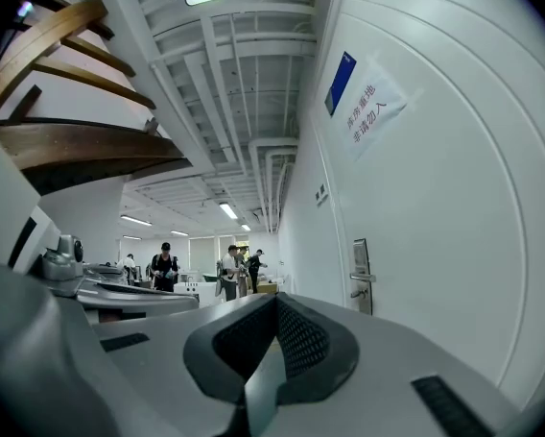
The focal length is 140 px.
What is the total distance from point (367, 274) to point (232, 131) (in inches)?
58.66

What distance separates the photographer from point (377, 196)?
387 millimetres

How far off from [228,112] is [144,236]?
216.78 inches

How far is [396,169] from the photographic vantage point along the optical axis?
11.69 inches

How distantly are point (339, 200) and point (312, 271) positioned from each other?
863 mm

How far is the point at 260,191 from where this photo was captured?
253.0 cm

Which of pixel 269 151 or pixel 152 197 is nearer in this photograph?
pixel 269 151

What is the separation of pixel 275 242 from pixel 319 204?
11.796ft

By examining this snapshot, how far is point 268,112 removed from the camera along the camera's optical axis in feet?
4.44

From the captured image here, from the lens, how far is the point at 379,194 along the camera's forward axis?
0.38m

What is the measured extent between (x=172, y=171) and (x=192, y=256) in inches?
141.93

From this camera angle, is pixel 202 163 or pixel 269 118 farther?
pixel 202 163

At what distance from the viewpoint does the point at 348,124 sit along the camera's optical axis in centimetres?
46.8

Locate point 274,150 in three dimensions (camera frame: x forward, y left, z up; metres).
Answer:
(1.514, -0.024, 0.753)

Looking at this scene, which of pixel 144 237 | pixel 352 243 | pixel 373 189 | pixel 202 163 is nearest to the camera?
pixel 373 189

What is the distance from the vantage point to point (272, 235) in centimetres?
451.6

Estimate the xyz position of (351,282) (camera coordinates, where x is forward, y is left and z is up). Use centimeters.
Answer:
(55.2, -34.7, -28.1)

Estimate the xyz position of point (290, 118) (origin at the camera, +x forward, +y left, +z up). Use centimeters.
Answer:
(137.3, -18.4, 107.2)

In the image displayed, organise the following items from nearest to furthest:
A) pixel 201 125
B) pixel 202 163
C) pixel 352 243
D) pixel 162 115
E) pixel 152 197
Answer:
pixel 352 243 → pixel 162 115 → pixel 201 125 → pixel 202 163 → pixel 152 197

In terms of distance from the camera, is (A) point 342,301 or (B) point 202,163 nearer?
(A) point 342,301

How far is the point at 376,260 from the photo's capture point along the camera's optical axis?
15.77 inches

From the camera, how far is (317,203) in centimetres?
101.9

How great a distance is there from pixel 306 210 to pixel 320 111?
849mm
